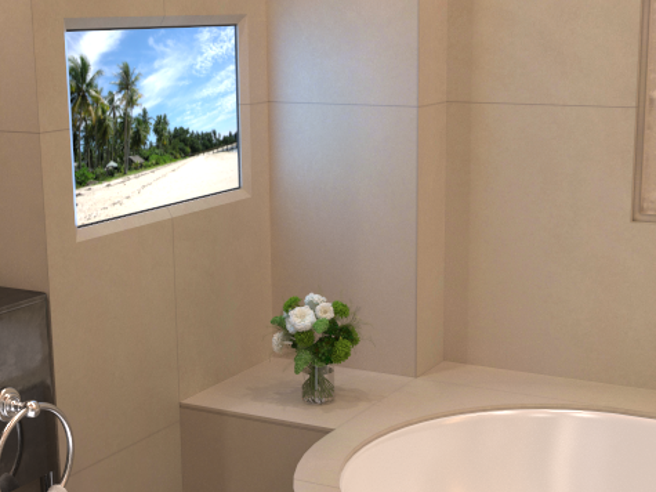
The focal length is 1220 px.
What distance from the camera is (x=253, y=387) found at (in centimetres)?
267

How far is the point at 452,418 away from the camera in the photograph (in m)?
2.50

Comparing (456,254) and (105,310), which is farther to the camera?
(456,254)

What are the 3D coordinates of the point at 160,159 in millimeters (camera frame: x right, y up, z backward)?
(-337, 174, -2479)

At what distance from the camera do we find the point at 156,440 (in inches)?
98.8

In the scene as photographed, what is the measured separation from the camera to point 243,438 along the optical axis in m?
2.51

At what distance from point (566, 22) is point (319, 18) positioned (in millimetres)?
529

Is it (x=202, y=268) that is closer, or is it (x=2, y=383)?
(x=2, y=383)

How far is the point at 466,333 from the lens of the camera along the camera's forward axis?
2813 millimetres

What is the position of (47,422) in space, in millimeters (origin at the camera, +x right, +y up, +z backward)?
(-505, -317, -2197)

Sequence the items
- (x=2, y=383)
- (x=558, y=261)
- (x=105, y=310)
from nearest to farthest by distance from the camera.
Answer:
1. (x=2, y=383)
2. (x=105, y=310)
3. (x=558, y=261)

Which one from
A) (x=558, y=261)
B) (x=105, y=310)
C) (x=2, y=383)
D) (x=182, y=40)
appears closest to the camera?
(x=2, y=383)

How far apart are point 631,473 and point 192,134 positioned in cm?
114

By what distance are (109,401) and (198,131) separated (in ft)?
1.98

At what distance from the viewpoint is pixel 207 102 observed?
2609 millimetres

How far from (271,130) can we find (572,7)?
28.2 inches

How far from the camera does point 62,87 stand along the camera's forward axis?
2.17 m

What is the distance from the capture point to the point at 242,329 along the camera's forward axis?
2768mm

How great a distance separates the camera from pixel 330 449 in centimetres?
228

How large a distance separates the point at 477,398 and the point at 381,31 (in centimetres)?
80

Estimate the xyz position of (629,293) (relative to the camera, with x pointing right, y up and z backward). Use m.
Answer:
(0.64, -0.10, -2.61)

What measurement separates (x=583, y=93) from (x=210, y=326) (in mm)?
936
